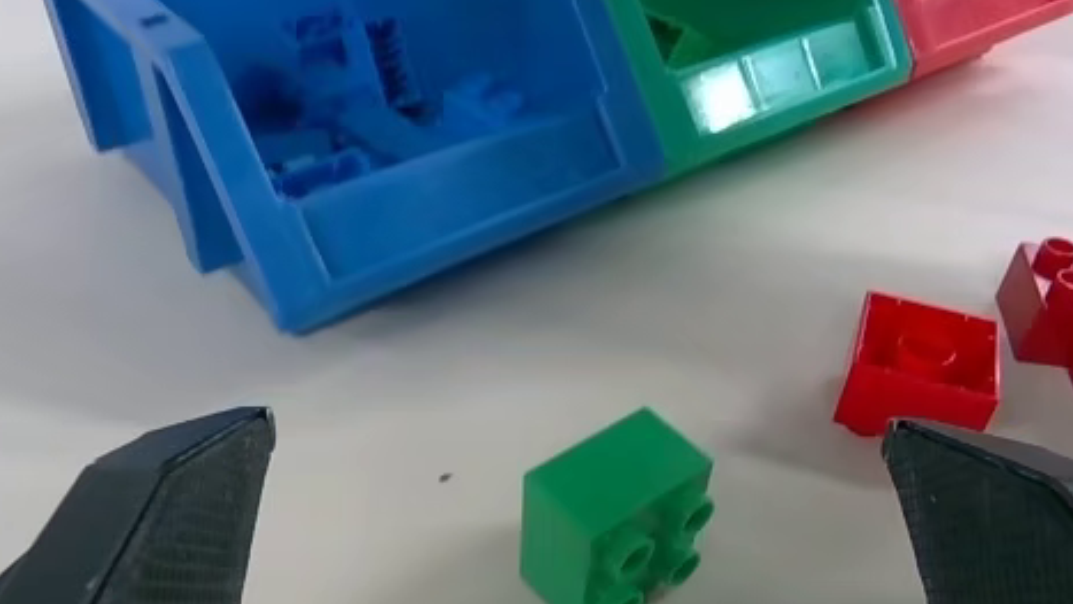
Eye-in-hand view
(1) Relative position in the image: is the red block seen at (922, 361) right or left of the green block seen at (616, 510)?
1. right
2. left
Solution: 1. right
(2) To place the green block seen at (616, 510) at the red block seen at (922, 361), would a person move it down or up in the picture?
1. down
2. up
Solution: 2. up
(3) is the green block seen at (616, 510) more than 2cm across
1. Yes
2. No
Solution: 1. Yes
